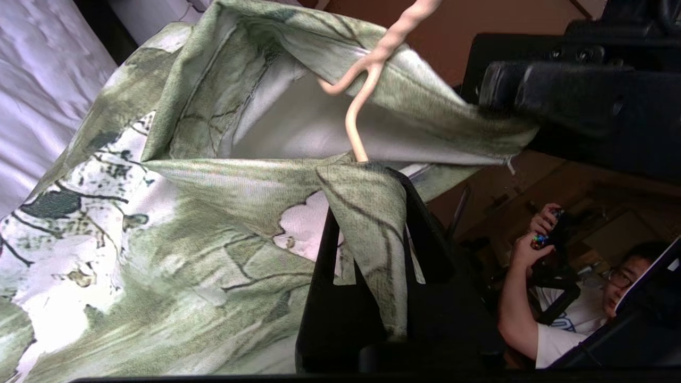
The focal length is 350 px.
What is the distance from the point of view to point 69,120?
562mm

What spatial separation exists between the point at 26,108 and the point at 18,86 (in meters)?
0.051

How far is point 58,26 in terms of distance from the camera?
70.2 centimetres

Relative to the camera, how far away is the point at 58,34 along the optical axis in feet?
2.253

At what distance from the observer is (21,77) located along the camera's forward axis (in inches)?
21.55

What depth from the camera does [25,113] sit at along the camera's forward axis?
1.663 feet

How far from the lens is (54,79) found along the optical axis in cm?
59.9

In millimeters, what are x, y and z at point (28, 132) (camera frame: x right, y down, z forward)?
(-443, -90, 489)

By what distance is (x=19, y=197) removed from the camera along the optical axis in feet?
1.362

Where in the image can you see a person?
(523,312)

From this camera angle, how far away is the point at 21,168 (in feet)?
1.452

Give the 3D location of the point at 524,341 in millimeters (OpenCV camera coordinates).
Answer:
(503, 396, 917)
